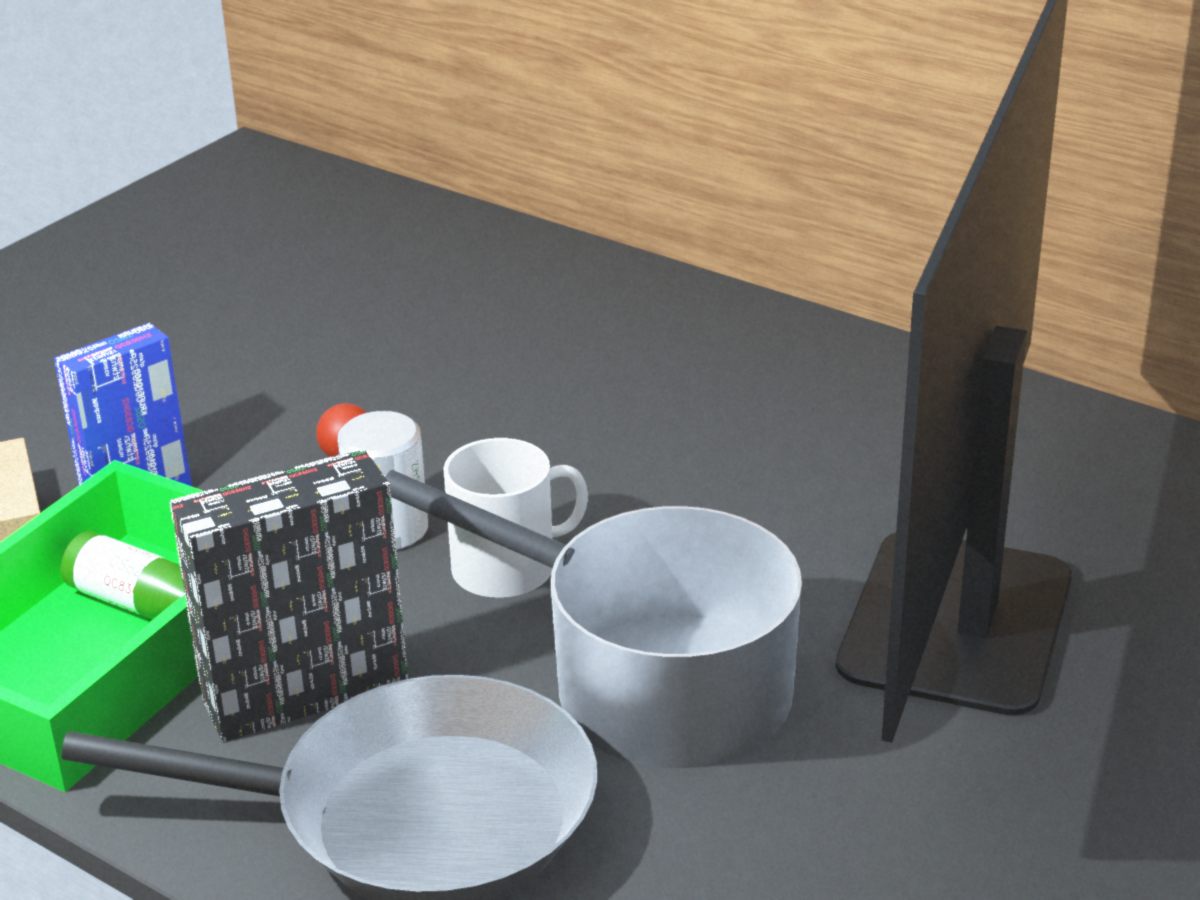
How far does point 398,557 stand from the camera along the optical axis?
187.2cm

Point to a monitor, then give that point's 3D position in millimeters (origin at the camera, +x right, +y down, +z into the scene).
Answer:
(970, 439), at (291, -8, 1622)

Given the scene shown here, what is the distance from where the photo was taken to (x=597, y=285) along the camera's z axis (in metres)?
2.293

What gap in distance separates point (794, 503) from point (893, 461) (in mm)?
121

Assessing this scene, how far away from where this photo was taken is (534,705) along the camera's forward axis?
1.637 metres

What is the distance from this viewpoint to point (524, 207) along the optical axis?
96.17 inches

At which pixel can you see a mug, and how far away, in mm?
(522,508), 1774 mm

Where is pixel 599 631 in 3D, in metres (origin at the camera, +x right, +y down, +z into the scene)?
(0.000, 0.155, 1.764)

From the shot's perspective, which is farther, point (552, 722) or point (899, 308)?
point (899, 308)

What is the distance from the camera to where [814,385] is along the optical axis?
2.106 m

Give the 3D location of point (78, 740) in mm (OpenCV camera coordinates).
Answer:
(-395, 220, 1560)

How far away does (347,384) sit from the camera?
212.7cm

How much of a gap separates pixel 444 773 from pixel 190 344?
0.756 meters

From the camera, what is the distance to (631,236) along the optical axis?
236.4cm

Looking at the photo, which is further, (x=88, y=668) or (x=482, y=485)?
(x=482, y=485)

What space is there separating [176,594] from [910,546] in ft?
2.237

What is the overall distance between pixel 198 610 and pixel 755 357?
761mm

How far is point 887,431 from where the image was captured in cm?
203.1

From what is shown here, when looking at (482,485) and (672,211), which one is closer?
(482,485)
